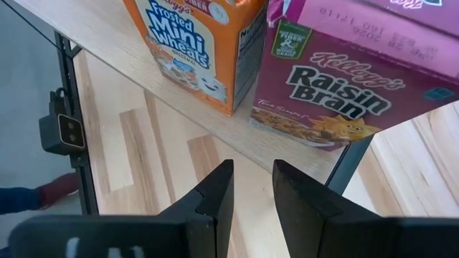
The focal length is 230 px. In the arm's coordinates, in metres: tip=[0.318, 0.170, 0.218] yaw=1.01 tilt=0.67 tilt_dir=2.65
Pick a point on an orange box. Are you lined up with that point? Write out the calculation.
Orange box: at (203, 34)
Spot straight below the gripper: (248, 193)
Gap right in the picture ≈ -0.023 m
Gap up in the picture ≈ 0.061 m
Picture right, in the arm's axes = (cos(yaw), sin(yaw)) = (cos(1.01), sin(1.01)) = (0.532, 0.847)
Picture up, in the arm's axes = (-sin(yaw), cos(yaw)) = (-0.847, 0.532)
Move = gap right · picture right + gap up · picture up = -0.023 · (0.532, 0.847) + 0.061 · (-0.847, 0.532) = (-0.064, 0.013) m
Target = tip + move = (0.318, 0.170) + (-0.064, 0.013) = (0.254, 0.183) m
Length of the move = √((-0.064)² + 0.013²) = 0.065 m
Lined up (within 0.02 m)? 0.065 ≥ 0.02, so no
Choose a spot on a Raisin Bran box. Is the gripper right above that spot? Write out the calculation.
Raisin Bran box: at (359, 71)
Spot straight below the gripper: (248, 193)
Gap right in the picture ≈ 0.039 m
Gap up in the picture ≈ 0.033 m
Picture right, in the arm's axes = (cos(yaw), sin(yaw)) = (cos(1.01), sin(1.01)) = (0.532, 0.847)
Picture up, in the arm's axes = (-sin(yaw), cos(yaw)) = (-0.847, 0.532)
Move = gap right · picture right + gap up · picture up = 0.039 · (0.532, 0.847) + 0.033 · (-0.847, 0.532) = (-0.007, 0.051) m
Target = tip + move = (0.318, 0.170) + (-0.007, 0.051) = (0.311, 0.221) m
Length of the move = √((-0.007)² + 0.051²) = 0.051 m
Lined up (within 0.02 m)? 0.051 ≥ 0.02, so no
